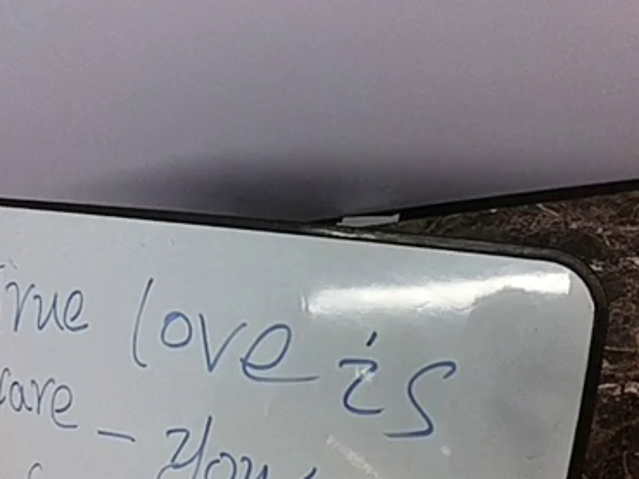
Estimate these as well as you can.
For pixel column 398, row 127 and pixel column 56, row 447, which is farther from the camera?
pixel column 398, row 127

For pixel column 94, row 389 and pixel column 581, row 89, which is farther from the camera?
pixel column 581, row 89

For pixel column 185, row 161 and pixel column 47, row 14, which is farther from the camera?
pixel column 185, row 161

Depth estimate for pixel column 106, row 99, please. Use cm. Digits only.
54.0

